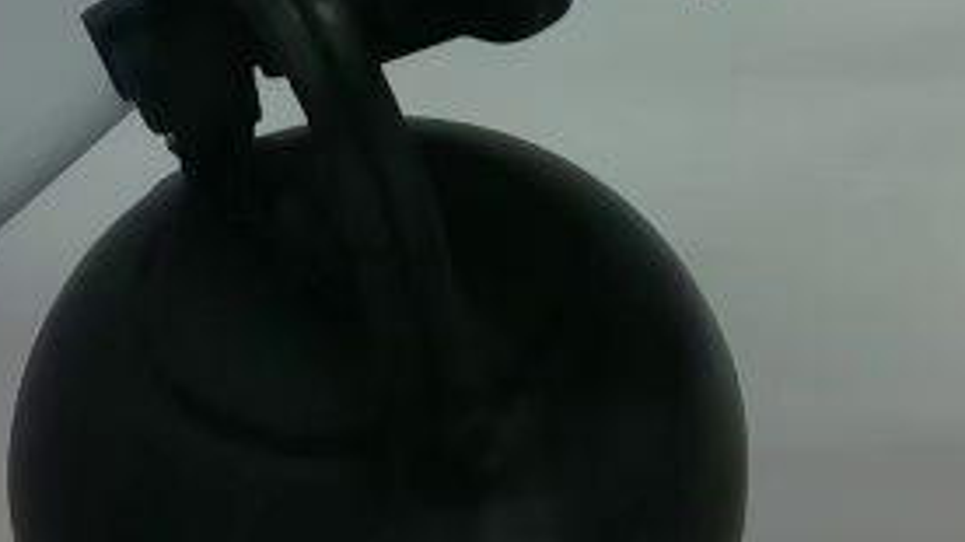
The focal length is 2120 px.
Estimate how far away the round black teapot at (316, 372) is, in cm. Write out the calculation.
Physical size ≈ 12.6 cm
Edges: (61, 301), (744, 493)
Apparent size = √((744 − 61)² + (493 − 301)²) = 709 px
Depth = focal length × physical size / apparent size = 2120 × 12.6 / 709 = 37.7 cm
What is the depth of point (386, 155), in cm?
34.2
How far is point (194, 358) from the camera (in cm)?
36.6
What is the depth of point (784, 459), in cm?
48.6
